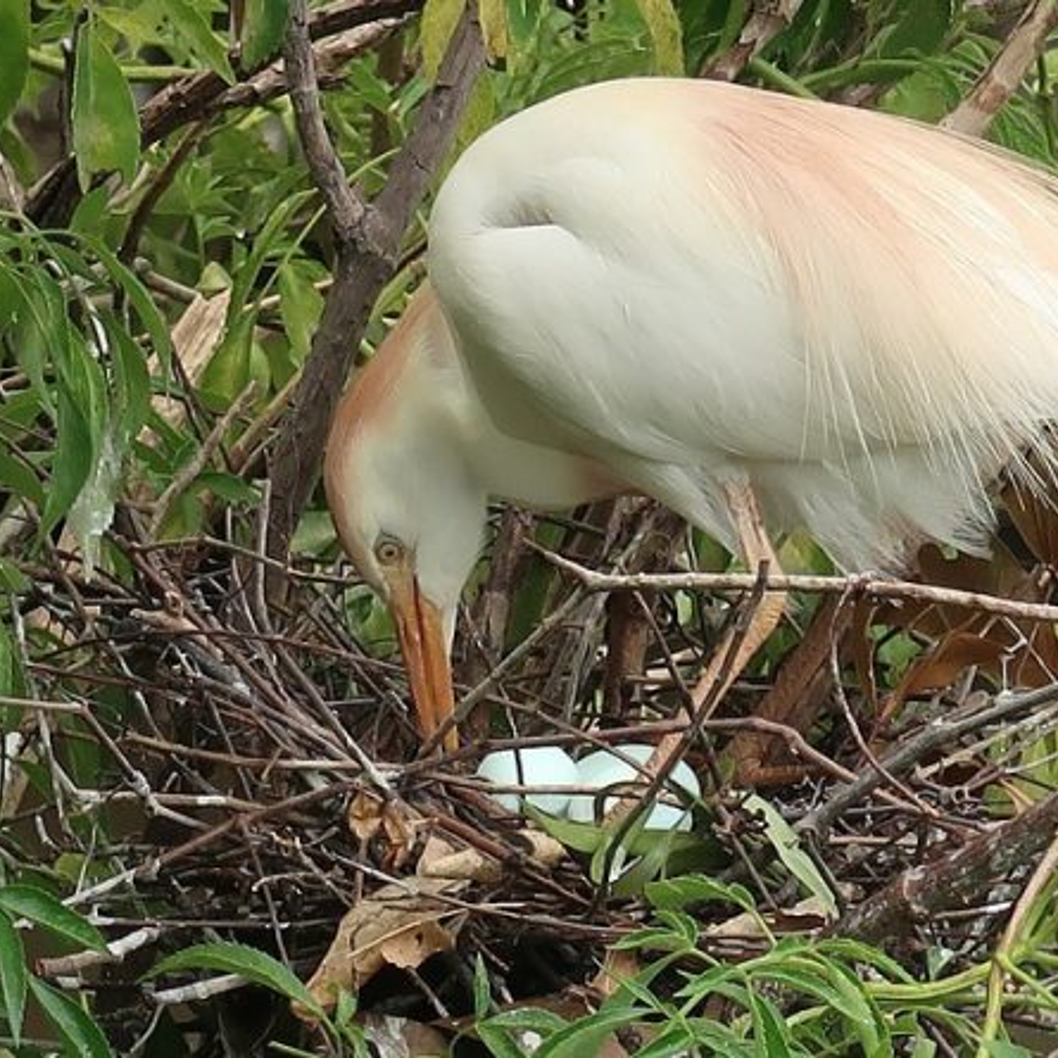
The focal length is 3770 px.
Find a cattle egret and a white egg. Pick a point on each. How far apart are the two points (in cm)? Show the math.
Cattle egret: pixel (754, 343), depth ≈ 125.6 cm
White egg: pixel (633, 785), depth ≈ 118.6 cm
Gap across the image ≈ 14.8 cm
Depth gap = 125.6 - 118.6 = 7.0 cm
Distance = √(gap across the image² + depth gap²) = √(14.8² + 7.0²) = 16.4 cm
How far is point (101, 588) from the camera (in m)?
1.279
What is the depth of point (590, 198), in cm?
125.6
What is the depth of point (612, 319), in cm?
125.4
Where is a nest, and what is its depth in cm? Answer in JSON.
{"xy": [402, 835], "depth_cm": 118.9}
